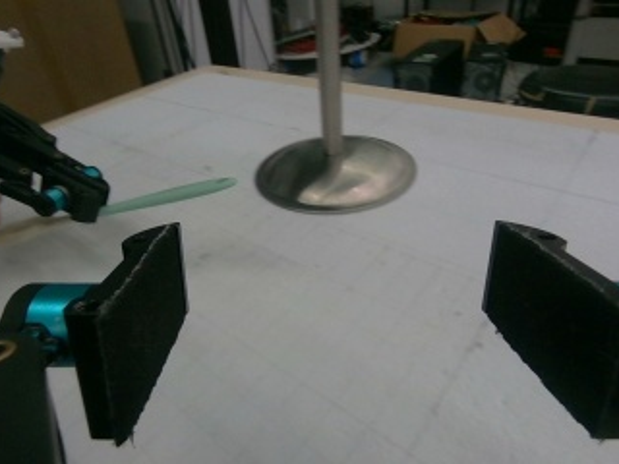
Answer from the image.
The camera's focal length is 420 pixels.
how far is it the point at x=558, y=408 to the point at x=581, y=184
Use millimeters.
About 214 mm.
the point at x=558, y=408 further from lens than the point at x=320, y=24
No.
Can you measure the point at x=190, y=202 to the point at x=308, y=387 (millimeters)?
About 217 mm.
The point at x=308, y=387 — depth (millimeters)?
About 212 mm.
